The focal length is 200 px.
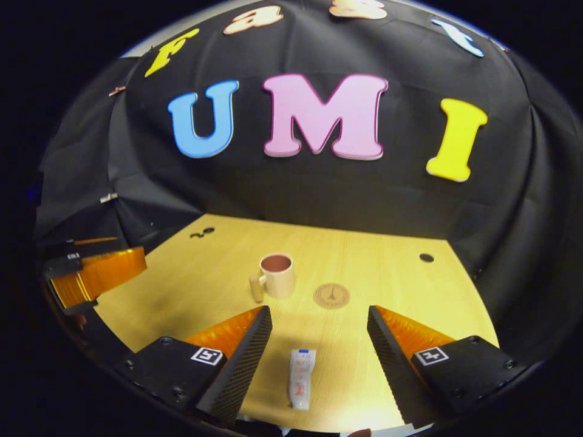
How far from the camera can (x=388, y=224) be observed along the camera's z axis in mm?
629

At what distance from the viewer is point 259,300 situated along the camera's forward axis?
0.399 metres

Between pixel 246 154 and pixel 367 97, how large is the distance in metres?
0.423

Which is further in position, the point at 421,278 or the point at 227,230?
the point at 227,230

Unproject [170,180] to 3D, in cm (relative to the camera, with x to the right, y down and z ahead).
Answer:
(-58.7, -20.5, 79.0)

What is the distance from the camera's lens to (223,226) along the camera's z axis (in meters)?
0.798

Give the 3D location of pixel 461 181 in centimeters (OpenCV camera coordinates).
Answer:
(53.0, -14.3, 43.5)

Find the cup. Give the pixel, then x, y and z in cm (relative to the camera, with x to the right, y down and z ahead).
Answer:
(278, 276), at (-3.0, 13.7, 39.3)

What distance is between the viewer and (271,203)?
725 millimetres

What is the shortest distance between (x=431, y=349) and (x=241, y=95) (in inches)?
27.52

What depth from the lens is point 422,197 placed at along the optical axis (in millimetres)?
524

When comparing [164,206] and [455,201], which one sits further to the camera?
[164,206]

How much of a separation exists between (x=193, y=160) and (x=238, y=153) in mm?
226

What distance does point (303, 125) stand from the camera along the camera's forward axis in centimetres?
50.5

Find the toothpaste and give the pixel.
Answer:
[300, 385]

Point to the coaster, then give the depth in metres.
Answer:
(331, 296), 0.418 metres

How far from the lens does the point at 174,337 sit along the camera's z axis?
0.988 feet

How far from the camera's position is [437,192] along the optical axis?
0.491m

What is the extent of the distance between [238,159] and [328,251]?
0.461m

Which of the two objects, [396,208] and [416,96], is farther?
[396,208]
